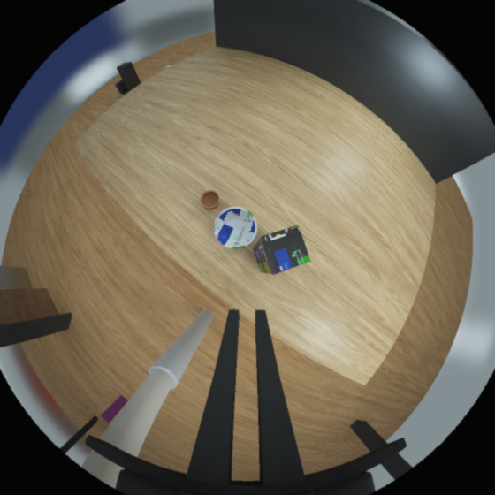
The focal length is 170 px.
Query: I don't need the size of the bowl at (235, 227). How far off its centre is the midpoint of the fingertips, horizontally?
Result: 5.1 in
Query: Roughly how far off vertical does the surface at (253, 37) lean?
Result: 0°
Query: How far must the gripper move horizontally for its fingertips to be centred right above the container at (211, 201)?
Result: 8.6 in
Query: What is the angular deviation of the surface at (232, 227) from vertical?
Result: 90°
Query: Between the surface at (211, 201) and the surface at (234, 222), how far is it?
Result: 3.3 in
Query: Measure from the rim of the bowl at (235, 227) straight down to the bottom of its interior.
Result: 1.0 in
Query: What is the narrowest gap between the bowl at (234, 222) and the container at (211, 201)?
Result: 1.0 in
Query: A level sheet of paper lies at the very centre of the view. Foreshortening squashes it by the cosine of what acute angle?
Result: 8°
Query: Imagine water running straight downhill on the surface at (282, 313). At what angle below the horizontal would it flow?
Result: 0°
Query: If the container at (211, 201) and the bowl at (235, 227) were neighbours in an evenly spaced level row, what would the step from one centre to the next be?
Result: 3.9 in
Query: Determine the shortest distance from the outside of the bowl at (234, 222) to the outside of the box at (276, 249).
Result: 0.5 in
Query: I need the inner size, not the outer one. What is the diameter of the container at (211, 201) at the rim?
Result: 1.7 in
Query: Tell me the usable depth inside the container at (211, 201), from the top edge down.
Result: 0.6 in
